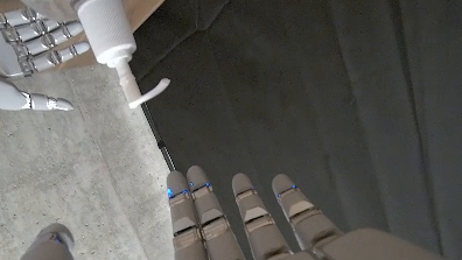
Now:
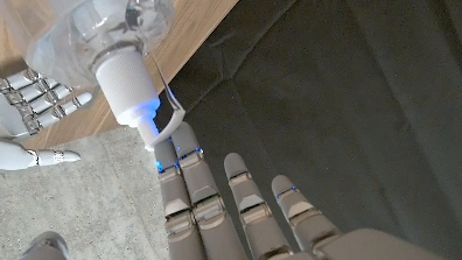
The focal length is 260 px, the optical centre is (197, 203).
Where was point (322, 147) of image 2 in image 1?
[282, 112]
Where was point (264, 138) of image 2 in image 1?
[232, 96]
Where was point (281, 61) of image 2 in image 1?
[254, 20]
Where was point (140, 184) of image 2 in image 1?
[107, 130]
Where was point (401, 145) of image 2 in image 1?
[346, 118]
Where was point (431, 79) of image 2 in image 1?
[376, 61]
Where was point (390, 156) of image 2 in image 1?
[336, 127]
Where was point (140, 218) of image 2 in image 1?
[106, 165]
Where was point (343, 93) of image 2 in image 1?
[305, 63]
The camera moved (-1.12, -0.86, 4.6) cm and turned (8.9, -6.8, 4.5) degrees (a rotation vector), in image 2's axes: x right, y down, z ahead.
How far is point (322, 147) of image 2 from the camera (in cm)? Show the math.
Same point in image 1: (282, 112)
Lens distortion: small, but non-square pixels can throw off triangulation
Depth by eye ≈ 58.0 cm
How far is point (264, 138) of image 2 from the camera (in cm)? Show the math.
Same point in image 1: (232, 96)
Lens distortion: small, but non-square pixels can throw off triangulation
Depth by eye ≈ 67.9 cm
